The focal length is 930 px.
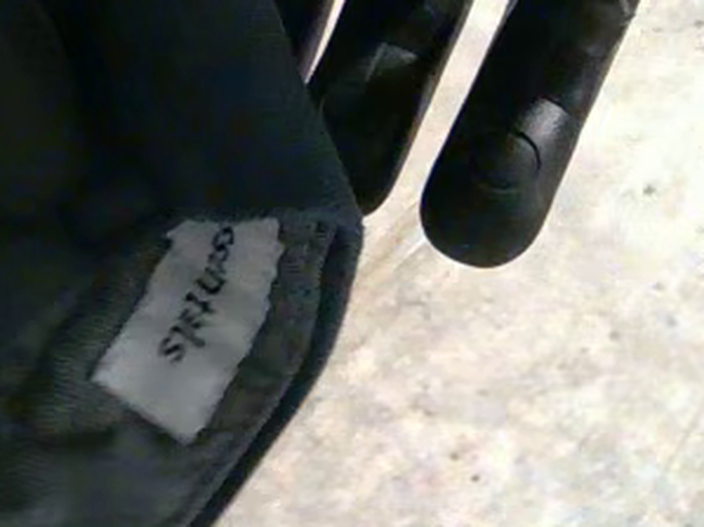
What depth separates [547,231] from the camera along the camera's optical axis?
0.79m

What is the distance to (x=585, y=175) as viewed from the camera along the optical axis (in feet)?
2.64

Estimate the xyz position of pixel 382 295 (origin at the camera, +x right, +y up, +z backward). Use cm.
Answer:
(2.2, -2.5, -76.9)

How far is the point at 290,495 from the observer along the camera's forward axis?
710 mm

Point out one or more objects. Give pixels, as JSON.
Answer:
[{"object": "white label", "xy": [191, 323]}]

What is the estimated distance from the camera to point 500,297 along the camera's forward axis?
0.77m

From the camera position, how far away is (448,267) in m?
0.78

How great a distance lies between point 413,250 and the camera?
784 mm

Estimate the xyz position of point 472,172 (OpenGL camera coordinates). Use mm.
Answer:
(65, 51, -535)

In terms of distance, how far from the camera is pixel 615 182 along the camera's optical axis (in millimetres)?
800

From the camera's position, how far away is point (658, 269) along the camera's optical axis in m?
0.77
